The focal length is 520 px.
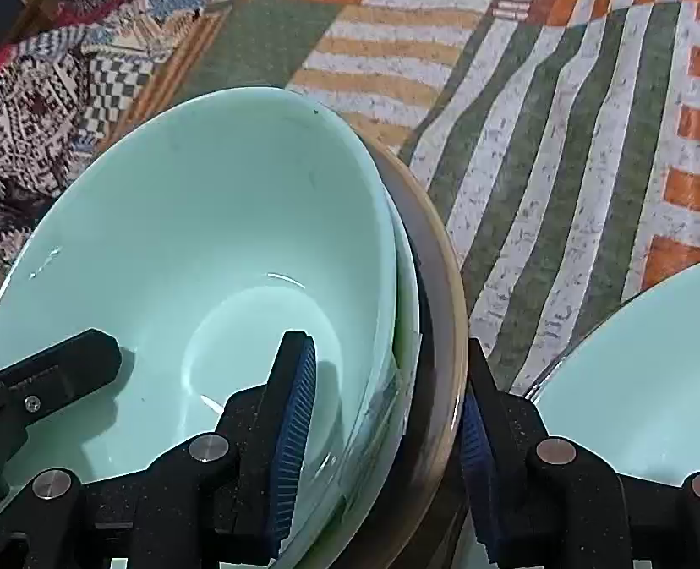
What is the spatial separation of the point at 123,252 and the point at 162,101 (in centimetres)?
21.9

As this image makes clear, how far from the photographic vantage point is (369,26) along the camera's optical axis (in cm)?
24.8

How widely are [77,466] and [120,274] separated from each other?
6.6 cm

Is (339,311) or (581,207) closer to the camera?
(339,311)

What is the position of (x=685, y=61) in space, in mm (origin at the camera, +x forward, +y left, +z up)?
(148, -121, 78)

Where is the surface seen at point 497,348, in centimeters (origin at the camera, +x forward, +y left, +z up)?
(16.4, -4.7, -2.1)

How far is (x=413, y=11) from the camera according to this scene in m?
0.24

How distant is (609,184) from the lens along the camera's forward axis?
15.6 centimetres

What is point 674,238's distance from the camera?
0.14m

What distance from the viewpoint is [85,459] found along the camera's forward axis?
0.15m

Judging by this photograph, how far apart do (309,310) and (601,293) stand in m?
0.09

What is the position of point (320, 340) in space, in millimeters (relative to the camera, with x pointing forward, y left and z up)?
(144, 8, -15)

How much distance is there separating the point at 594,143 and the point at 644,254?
0.04 meters

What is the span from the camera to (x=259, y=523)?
0.07 metres

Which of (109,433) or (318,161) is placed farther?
(109,433)

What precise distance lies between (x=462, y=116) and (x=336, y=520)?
0.534 ft

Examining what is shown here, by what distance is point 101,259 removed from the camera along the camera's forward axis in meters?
0.16

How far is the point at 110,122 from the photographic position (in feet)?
1.75

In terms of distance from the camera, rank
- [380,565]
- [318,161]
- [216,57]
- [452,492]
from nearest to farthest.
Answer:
[380,565] → [318,161] → [452,492] → [216,57]

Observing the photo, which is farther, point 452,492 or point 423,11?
point 423,11

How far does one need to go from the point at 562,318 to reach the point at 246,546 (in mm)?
121

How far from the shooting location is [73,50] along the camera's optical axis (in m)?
0.56

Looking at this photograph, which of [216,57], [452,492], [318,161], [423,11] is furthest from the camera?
[216,57]
